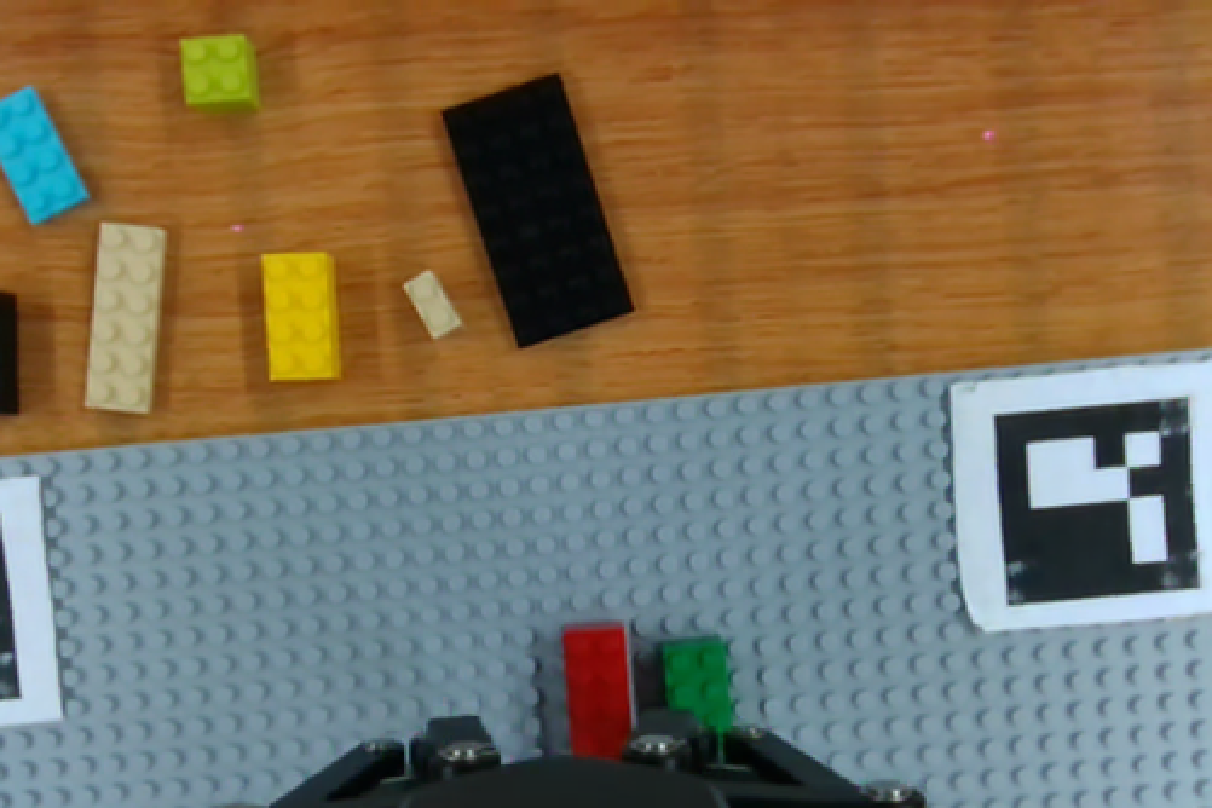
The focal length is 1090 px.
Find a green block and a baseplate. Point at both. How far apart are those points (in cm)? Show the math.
Green block: at (216, 56), depth: about 27.4 cm
Baseplate: at (325, 584), depth: about 29.0 cm
Offset in the image plane: about 13.6 cm
Depth offset = 29.0 - 27.4 = 1.6 cm
Total distance = sqrt(offset in the image plane^2 + depth offset^2) = sqrt(13.6^2 + 1.6^2) = 13.7 cm
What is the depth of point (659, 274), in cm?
28.7
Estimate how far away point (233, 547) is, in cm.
28.9
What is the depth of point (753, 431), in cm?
28.6
